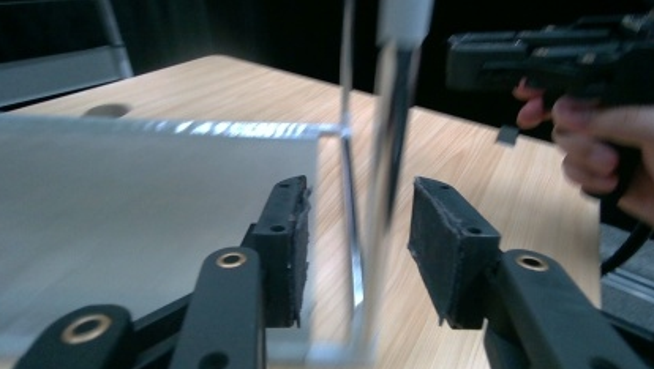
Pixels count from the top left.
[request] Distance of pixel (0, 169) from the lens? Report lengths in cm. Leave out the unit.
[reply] 31.1
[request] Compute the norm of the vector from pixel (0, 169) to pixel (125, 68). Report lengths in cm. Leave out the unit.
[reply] 146.6
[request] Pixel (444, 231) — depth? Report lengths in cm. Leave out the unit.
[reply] 8.0
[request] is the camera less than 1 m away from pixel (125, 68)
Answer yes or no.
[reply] No
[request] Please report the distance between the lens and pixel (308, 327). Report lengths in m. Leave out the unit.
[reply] 0.201
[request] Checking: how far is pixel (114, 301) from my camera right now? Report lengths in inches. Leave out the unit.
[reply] 8.2
